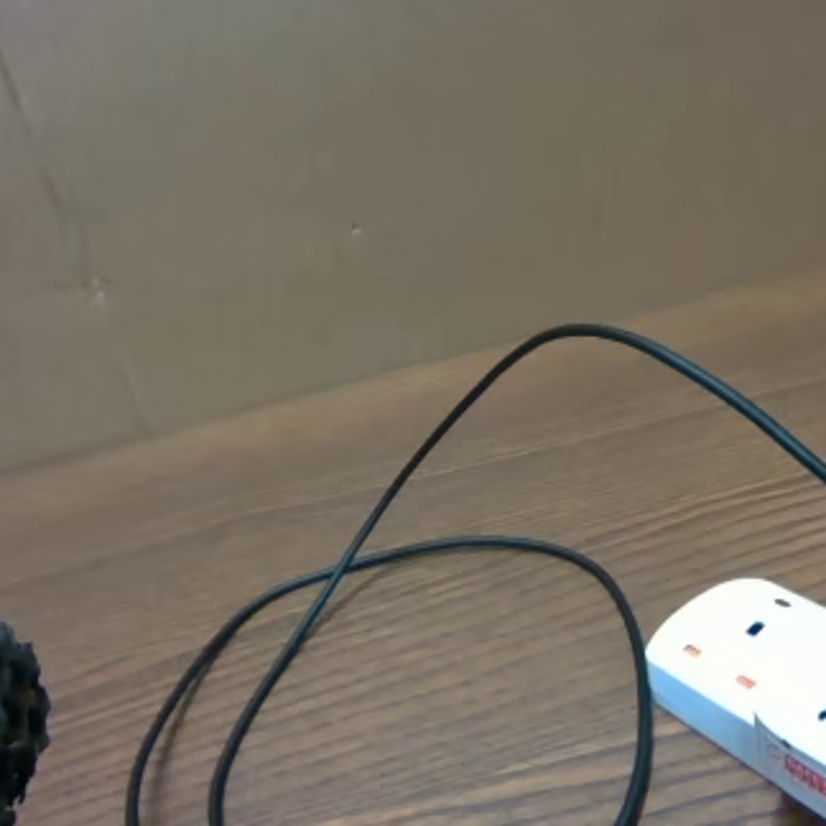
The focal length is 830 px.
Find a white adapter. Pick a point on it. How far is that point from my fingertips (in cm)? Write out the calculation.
Where the fingertips would meet: at (452, 668), depth ≈ 9.5 cm
White adapter: at (753, 651), depth ≈ 29.1 cm
Ahead = object depth − fingertip depth = 29.1 − 9.5 = 19.6 cm
Right of the fingertips ≈ 10.6 cm
Down from the fingertips ≈ 6.7 cm
Total distance = √(ahead² + right² + down²) = √(19.6² + 10.6² + 6.7²) = 23.3 cm
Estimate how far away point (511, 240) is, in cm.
61.4
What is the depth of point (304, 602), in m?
0.411
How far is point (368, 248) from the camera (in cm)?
60.3
